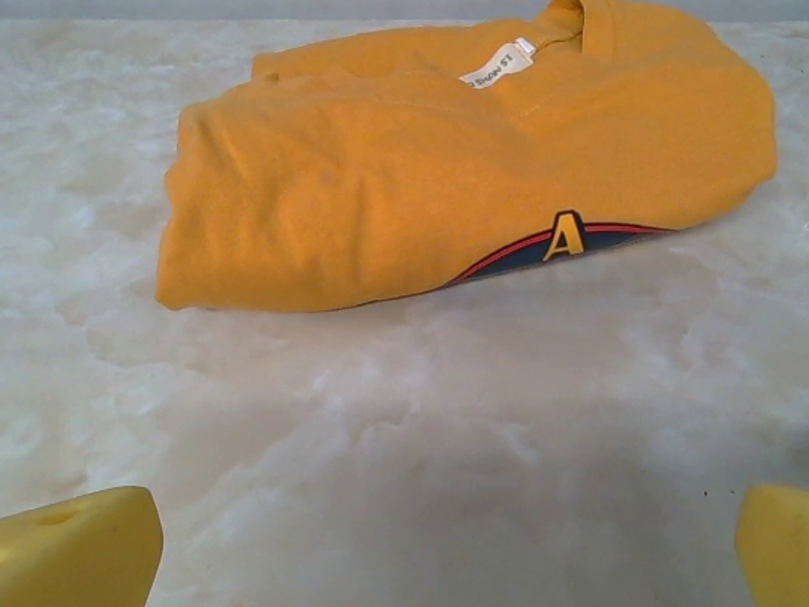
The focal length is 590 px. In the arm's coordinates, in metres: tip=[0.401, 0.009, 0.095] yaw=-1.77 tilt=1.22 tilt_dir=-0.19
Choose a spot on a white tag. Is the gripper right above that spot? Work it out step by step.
White tag: pixel (511, 59)
Going straight down, the gripper lands: below the image
Error right in the image ≈ 0.030 m
Error up in the image ≈ 0.221 m
Image right, in the arm's axes = (cos(yaw), sin(yaw)) = (cos(-1.77), sin(-1.77)) = (-0.198, -0.980)
Image up, in the arm's axes = (-sin(yaw), cos(yaw)) = (0.980, -0.198)
Move = error right × image right + error up × image up = 0.030 × (-0.198, -0.980) + 0.221 × (0.980, -0.198) = (0.211, -0.073) m
Goal = tip + move = (0.401, 0.009) + (0.211, -0.073) = (0.612, -0.064) m
Distance to move = √(0.211² + (-0.073)²) = 0.223 m
Lined up (within 0.02 m)? 0.223 ≥ 0.02, so no
